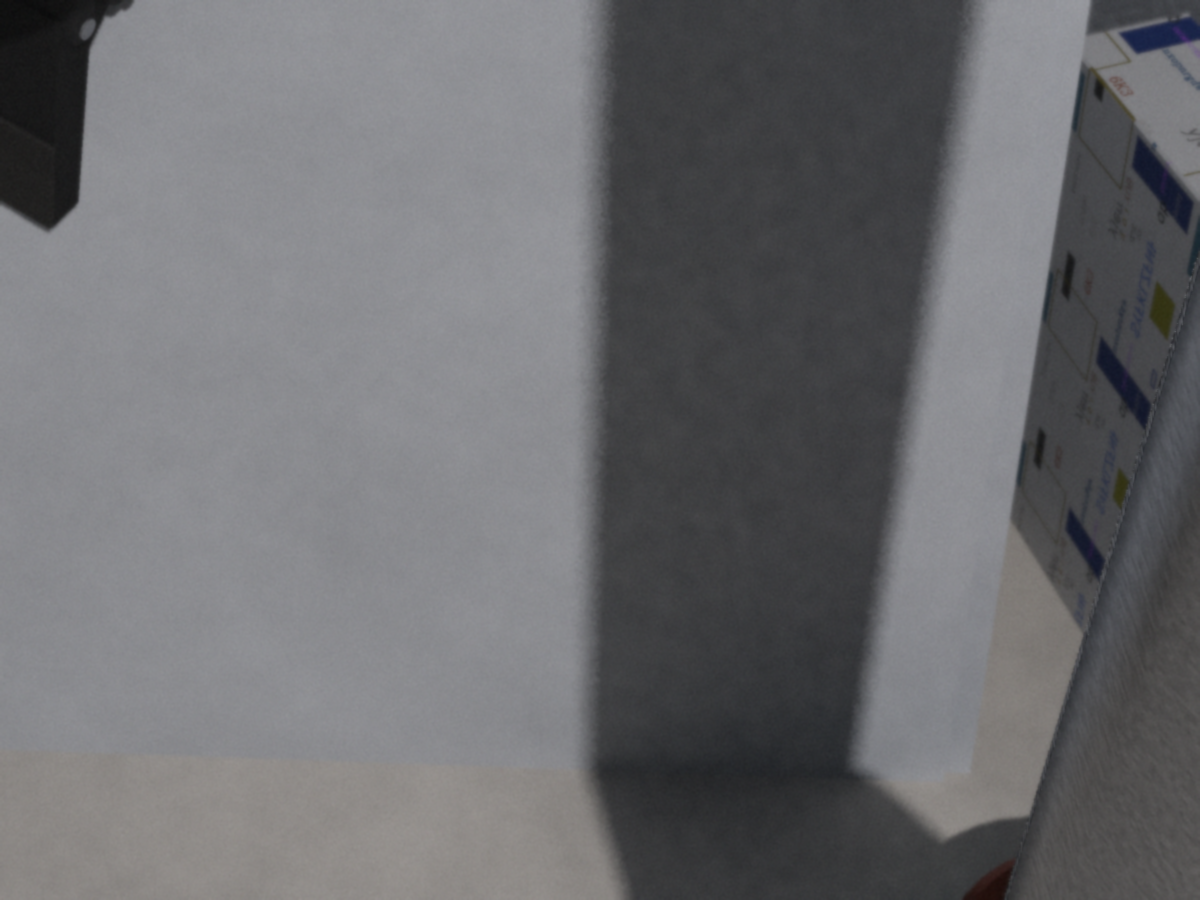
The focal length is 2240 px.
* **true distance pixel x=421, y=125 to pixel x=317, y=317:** 6.5 cm.
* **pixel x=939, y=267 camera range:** 51.0 cm.
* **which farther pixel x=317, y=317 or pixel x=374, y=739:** Pixel x=374, y=739.
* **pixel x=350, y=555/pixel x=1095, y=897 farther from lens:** Pixel x=350, y=555.
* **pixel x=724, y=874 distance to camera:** 62.9 cm.
